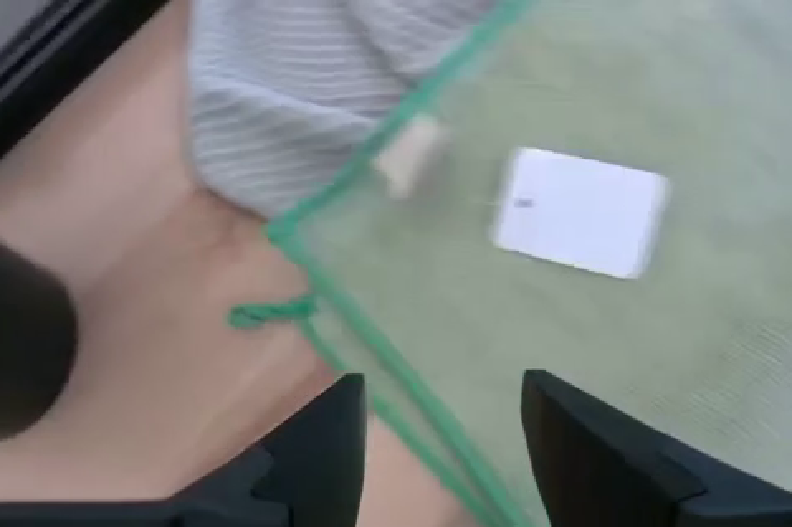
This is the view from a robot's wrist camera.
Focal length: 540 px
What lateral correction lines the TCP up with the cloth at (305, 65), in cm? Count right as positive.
-4.8
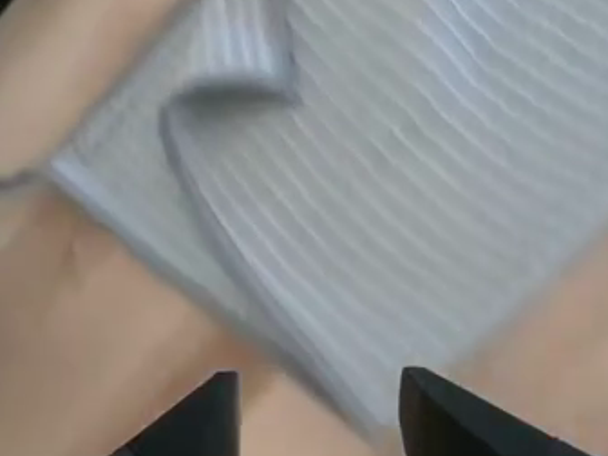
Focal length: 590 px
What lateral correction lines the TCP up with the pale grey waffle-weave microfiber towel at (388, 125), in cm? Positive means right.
+3.5
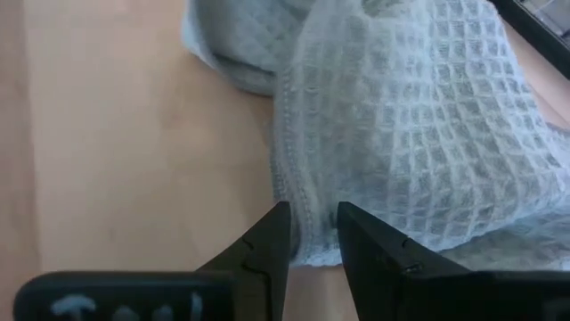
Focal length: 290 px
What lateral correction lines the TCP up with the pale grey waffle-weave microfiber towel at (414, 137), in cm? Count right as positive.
+4.0
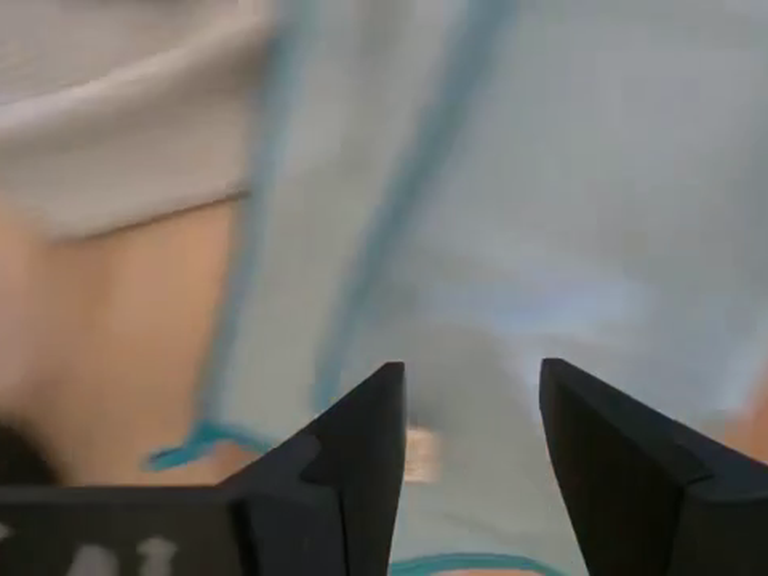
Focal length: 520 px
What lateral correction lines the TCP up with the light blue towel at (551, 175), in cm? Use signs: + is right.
+3.1
